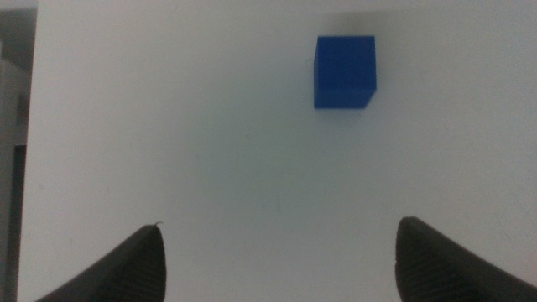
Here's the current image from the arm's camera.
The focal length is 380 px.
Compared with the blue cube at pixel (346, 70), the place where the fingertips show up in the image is lower.
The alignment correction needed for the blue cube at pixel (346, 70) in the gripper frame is 2.5 in to the right and 0.8 in up.
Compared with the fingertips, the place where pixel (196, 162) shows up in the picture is higher.
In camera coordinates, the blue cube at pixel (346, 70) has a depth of 12.7 in.
